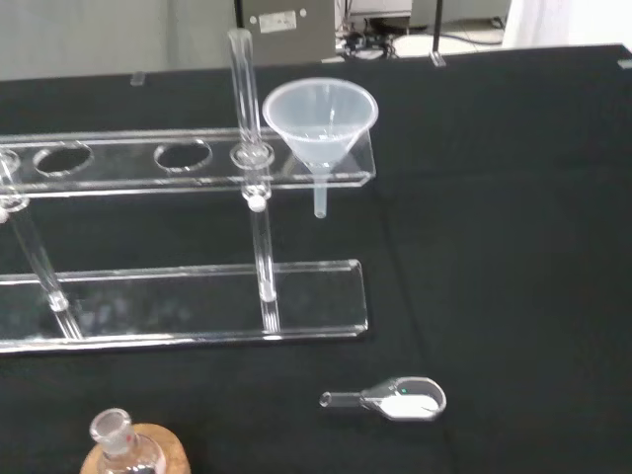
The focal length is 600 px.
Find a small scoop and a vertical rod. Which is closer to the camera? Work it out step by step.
Small scoop: at (390, 400), depth ≈ 51.8 cm
Vertical rod: at (244, 94), depth ≈ 45.9 cm
Comparison: 45.9 < 51.8
Closer to the camera: vertical rod
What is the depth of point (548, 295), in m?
0.622
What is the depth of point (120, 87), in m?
0.965
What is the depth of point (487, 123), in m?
0.873
